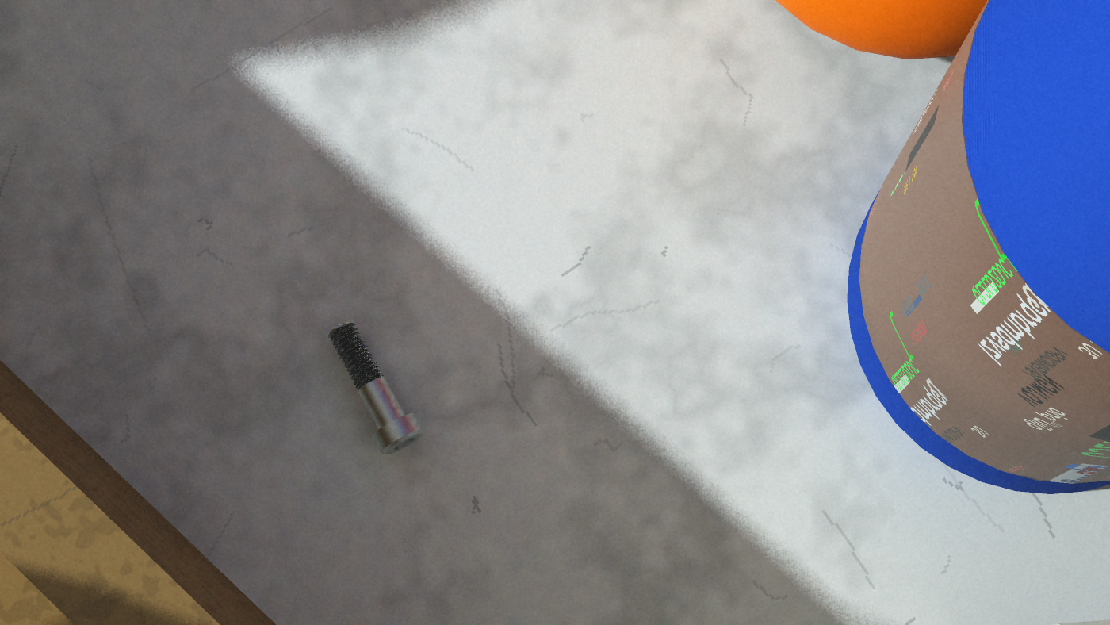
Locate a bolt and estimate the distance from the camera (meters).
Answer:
[375, 391], 0.319 meters

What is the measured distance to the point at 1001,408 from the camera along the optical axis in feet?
0.89

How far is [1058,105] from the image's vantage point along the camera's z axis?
0.21 metres

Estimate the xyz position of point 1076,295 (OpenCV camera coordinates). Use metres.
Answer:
(0.057, -0.002, 0.217)

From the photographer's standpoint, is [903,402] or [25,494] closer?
[25,494]

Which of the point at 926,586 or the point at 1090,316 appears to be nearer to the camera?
the point at 1090,316

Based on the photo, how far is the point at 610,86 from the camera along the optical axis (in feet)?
1.10

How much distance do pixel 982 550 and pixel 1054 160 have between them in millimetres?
125

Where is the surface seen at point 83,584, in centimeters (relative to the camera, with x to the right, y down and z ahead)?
(-5.8, 3.3, 24.5)

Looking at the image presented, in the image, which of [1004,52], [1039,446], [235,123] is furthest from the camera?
[235,123]

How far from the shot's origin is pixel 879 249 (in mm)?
292

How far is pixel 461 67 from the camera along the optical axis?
1.104ft

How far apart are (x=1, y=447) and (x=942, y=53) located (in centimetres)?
15.3

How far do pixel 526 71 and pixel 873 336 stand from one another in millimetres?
75

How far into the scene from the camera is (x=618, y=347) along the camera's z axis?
1.071 ft

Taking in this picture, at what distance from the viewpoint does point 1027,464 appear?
0.30m

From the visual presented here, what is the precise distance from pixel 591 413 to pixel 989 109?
121 millimetres

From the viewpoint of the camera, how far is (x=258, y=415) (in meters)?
0.33
